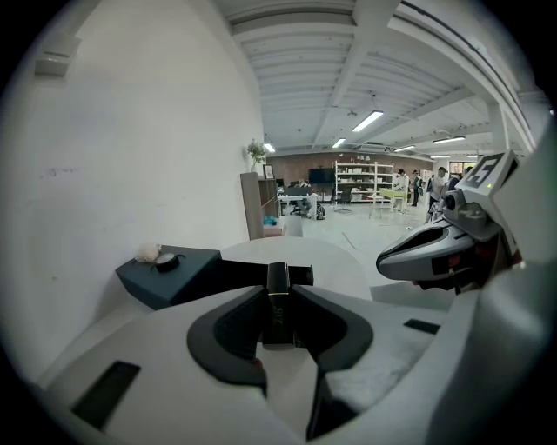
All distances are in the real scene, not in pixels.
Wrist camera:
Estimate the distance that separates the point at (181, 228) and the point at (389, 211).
5997 millimeters

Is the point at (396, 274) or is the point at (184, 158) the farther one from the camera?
the point at (184, 158)

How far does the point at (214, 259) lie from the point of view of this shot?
253 millimeters

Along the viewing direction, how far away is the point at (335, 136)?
3643 millimeters

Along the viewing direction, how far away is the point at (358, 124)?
2372 millimeters

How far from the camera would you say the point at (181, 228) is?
411 millimeters

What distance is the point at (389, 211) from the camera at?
4167 millimeters

